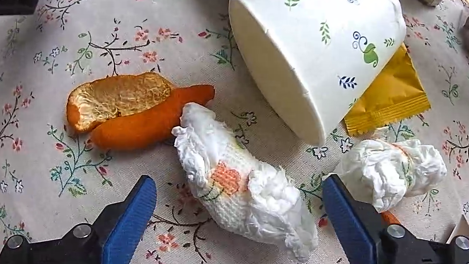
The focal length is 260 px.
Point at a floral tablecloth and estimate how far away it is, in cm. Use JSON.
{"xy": [32, 91], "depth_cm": 14.4}
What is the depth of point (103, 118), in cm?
13.6
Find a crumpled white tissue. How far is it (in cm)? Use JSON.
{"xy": [245, 191], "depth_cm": 10.9}
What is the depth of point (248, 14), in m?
0.10
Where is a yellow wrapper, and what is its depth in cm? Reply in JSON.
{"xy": [387, 95], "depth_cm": 14.3}
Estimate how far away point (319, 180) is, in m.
0.14
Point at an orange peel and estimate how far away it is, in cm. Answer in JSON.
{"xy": [132, 112], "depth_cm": 13.9}
